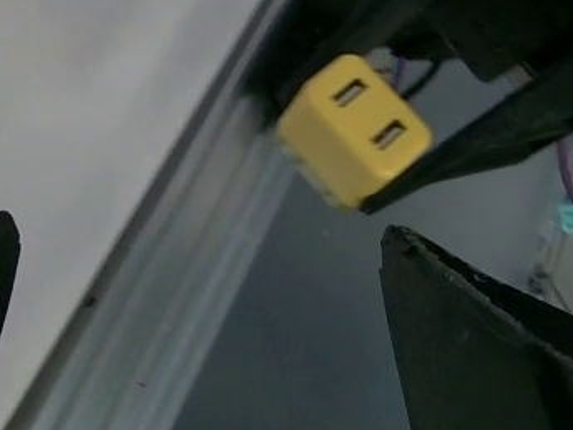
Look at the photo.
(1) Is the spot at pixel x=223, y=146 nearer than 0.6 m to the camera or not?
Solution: Yep.
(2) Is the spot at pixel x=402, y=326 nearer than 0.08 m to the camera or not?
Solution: Nope.
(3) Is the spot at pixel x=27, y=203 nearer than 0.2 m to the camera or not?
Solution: Nope.
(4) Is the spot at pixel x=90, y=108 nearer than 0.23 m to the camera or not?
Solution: Nope.
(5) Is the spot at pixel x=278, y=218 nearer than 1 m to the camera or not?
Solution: Yep.
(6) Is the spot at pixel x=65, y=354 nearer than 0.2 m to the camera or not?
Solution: Nope.
